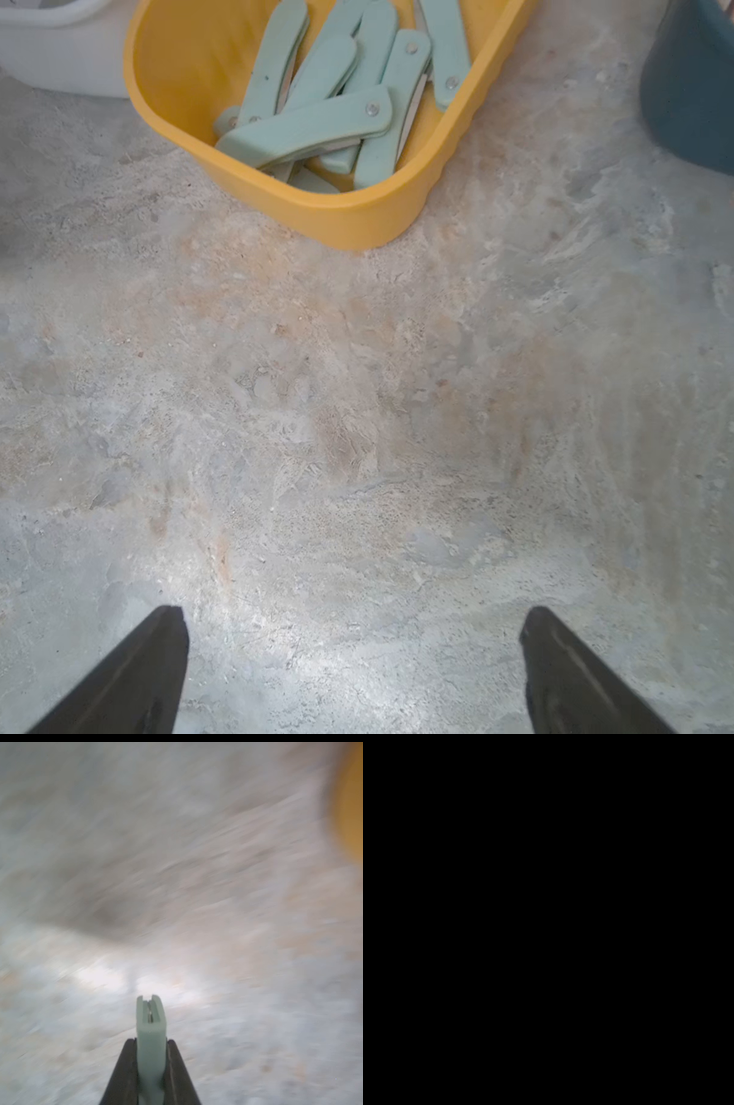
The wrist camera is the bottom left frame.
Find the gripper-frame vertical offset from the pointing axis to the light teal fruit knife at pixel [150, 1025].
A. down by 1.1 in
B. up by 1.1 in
B. up by 1.1 in
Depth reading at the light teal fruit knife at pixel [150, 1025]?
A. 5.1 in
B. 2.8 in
B. 2.8 in
